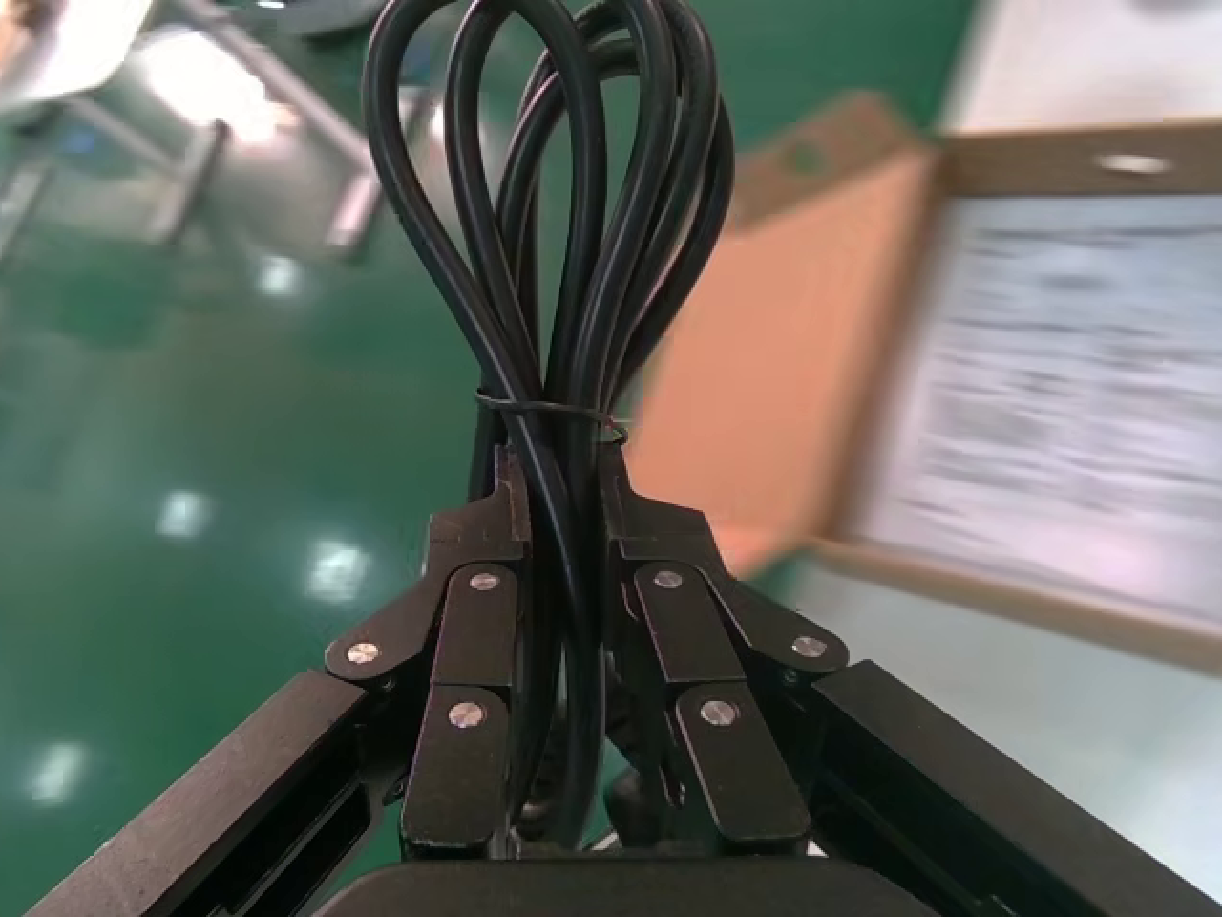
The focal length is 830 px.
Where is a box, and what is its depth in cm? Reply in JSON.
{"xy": [974, 392], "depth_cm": 43.5}
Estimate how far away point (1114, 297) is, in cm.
41.1
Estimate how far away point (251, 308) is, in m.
2.291
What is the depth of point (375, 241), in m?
2.111
